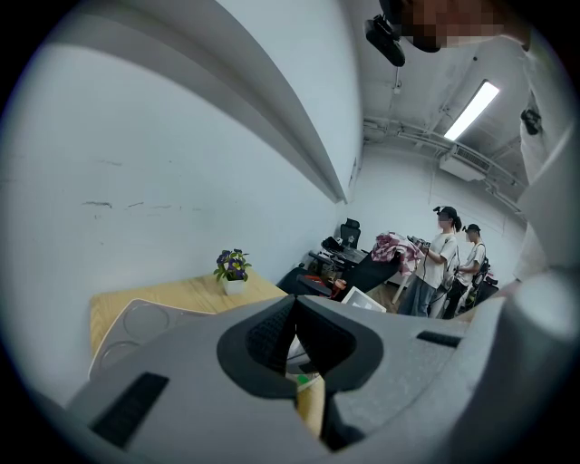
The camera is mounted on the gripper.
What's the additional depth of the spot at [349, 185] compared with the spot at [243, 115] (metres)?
1.84 meters.
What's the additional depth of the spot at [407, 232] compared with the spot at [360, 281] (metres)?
1.55 meters.
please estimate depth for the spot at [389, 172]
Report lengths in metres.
2.57 meters.
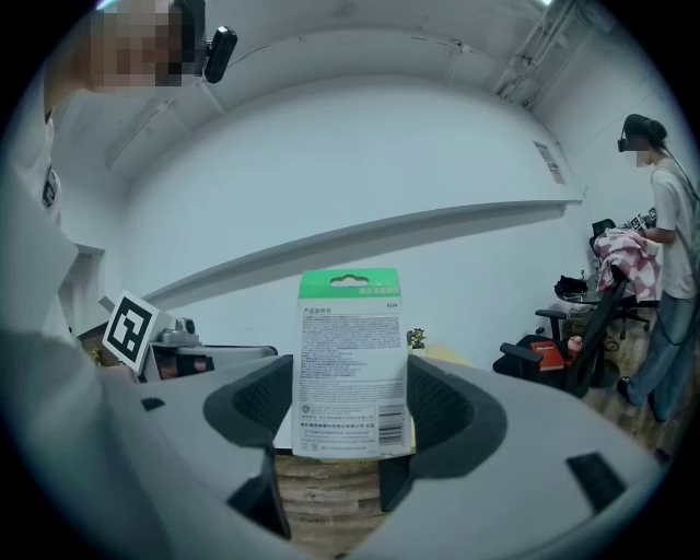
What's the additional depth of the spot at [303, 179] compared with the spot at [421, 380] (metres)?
0.78 meters.
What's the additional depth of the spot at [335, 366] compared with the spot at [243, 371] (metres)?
0.02 meters.
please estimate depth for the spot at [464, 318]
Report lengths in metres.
0.92 meters.
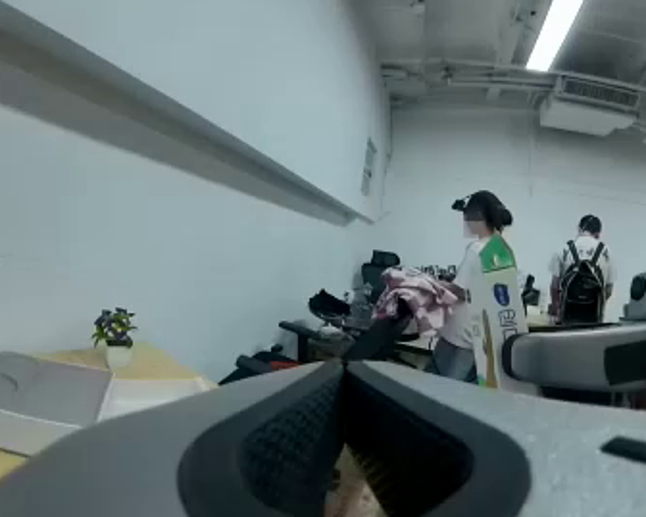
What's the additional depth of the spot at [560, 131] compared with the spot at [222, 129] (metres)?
1.78 meters.
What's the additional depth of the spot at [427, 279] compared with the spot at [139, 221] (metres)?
0.26 meters.
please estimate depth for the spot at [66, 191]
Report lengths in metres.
0.62 meters.
